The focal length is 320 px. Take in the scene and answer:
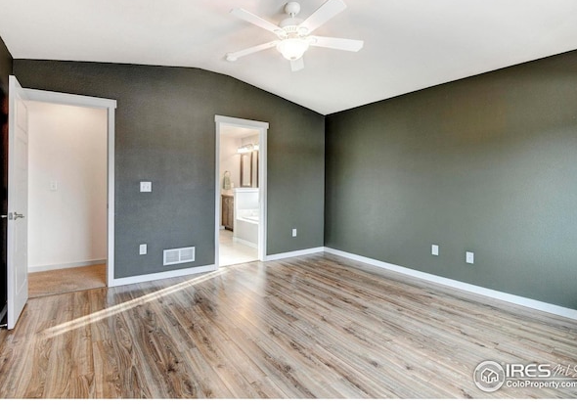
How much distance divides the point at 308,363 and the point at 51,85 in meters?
3.64

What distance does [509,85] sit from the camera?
3.33 meters

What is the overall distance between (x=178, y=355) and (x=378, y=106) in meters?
4.05

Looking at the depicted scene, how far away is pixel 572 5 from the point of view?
2.30 m

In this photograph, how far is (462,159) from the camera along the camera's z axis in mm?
3748

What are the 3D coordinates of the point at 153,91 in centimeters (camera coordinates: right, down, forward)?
(-165, -135, 385)

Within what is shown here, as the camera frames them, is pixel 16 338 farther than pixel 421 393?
Yes

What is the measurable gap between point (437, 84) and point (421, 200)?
1.43 m

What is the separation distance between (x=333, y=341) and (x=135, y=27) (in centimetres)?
313

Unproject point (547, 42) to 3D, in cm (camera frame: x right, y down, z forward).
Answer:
(222, -138, 281)

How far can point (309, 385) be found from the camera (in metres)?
1.92

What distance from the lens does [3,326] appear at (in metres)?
2.59

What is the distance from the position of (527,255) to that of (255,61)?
356 centimetres

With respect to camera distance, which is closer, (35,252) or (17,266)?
(17,266)

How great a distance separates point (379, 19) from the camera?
8.62ft

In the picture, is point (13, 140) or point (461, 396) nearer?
point (461, 396)

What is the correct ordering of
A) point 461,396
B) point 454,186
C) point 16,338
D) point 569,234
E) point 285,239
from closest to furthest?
point 461,396 → point 16,338 → point 569,234 → point 454,186 → point 285,239

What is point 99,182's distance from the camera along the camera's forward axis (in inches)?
183

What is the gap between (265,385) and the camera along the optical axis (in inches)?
75.2

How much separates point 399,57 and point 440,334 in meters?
2.64

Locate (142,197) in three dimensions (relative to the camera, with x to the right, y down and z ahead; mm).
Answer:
(-1760, -72, 3818)

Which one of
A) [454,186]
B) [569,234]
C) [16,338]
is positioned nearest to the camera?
[16,338]

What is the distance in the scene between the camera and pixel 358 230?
5058mm
